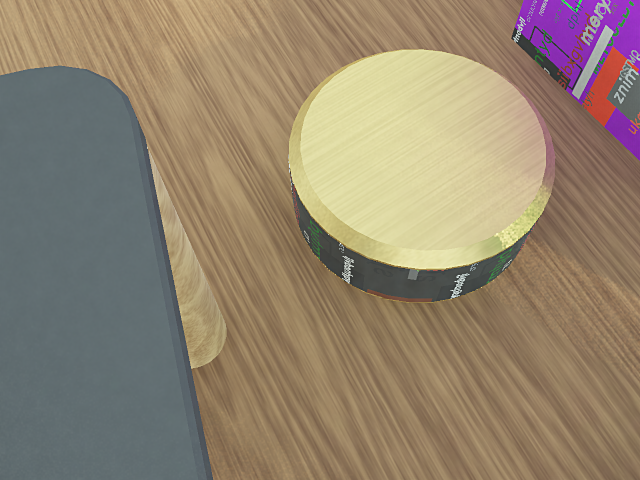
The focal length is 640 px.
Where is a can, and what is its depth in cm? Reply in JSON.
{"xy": [418, 174], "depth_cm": 19.6}
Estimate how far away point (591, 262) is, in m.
0.220
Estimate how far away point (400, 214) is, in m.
0.190
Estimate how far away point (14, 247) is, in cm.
10.4
